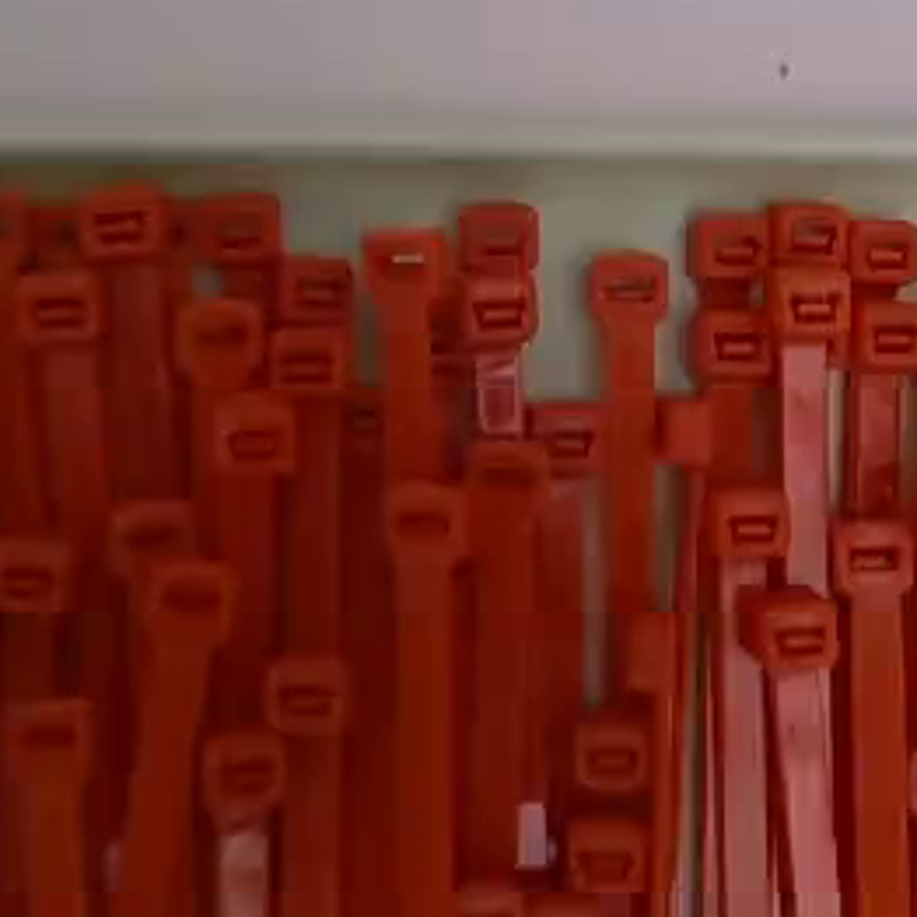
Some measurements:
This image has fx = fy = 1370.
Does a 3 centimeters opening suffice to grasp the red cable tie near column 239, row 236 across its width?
Yep
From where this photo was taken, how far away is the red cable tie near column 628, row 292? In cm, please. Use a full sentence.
From the lens, the red cable tie near column 628, row 292 is about 16.5 centimeters away.
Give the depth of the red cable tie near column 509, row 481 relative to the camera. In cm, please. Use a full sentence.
The distance between the lens and the red cable tie near column 509, row 481 is 15.9 centimeters.
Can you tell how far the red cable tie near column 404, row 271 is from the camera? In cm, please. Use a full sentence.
In camera coordinates, the red cable tie near column 404, row 271 has a depth of 15.7 centimeters.
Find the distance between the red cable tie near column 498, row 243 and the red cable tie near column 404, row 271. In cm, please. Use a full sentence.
As the crow flies, the red cable tie near column 498, row 243 to the red cable tie near column 404, row 271 is 1.3 centimeters.
